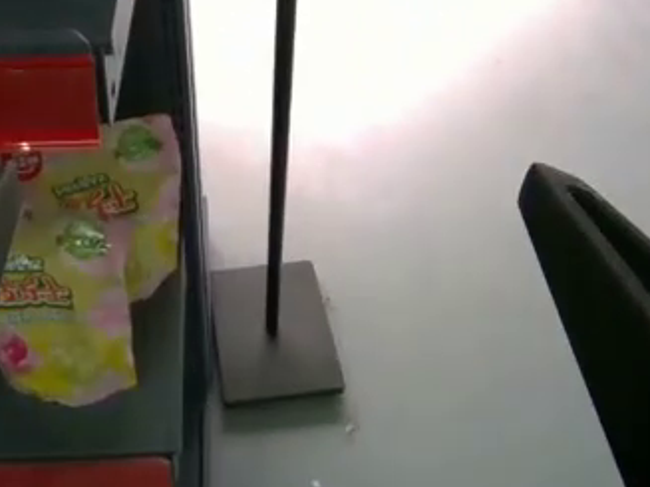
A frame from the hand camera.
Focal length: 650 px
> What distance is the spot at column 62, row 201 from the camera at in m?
0.531 m
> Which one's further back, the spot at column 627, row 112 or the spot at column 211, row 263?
the spot at column 627, row 112
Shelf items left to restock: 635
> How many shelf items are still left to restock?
There are 635 shelf items left to restock.
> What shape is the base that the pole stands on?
The base is a flat, four-sided plate, roughly rectangular.
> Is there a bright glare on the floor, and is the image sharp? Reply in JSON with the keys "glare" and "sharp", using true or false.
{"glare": true, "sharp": false}
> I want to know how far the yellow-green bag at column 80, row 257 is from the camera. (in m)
0.498 m
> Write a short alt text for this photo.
Colourful snack-style bags sit on a dark shelf beside a thin black pole on a flat base, with a black gripper finger at the right.
